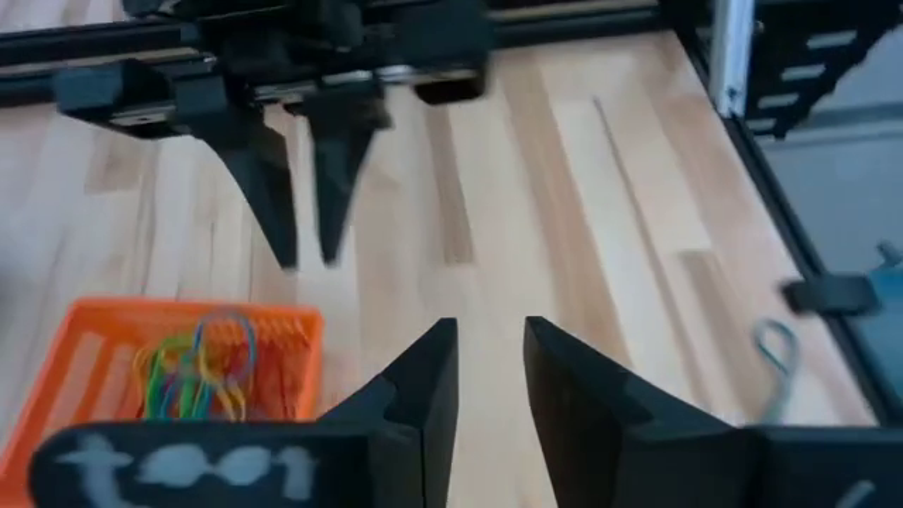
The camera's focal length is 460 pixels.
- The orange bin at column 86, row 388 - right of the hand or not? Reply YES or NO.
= NO
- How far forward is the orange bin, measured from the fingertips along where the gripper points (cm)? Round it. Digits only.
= 13
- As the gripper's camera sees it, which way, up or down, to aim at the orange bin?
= down
